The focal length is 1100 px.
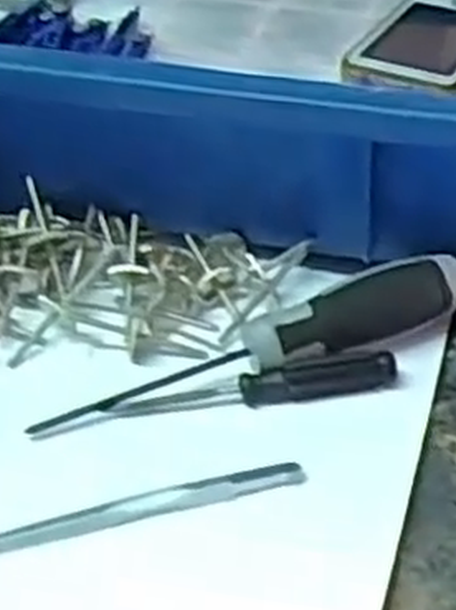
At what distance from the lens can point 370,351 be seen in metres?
0.354

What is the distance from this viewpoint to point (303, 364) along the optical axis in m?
0.352

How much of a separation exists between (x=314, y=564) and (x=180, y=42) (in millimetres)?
273

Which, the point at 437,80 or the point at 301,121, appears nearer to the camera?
the point at 301,121

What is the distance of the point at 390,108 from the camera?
1.109ft

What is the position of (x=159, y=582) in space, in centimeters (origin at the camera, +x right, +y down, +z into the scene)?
(-2.5, 10.3, 40.8)

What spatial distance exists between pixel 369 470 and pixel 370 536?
0.024 m

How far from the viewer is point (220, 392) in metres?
0.352

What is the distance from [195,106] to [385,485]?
148mm

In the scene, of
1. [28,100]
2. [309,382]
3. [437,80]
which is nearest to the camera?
[309,382]

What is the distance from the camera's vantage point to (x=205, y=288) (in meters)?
0.391

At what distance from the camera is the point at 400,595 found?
0.961ft

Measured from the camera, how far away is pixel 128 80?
1.205 ft

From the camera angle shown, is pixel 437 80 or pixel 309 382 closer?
pixel 309 382

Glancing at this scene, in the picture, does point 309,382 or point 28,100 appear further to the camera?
point 28,100

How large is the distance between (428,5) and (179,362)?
0.251m

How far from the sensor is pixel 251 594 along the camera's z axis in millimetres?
403

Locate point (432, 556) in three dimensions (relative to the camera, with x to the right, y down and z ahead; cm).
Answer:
(5.7, 7.0, 30.1)

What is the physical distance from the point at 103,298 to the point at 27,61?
85mm

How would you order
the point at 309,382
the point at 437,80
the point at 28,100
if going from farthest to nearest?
the point at 437,80
the point at 28,100
the point at 309,382

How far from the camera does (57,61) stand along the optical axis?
14.77 inches

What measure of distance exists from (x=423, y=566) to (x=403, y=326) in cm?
8.8

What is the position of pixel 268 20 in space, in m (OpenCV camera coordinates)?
(0.021, -0.145, 0.561)
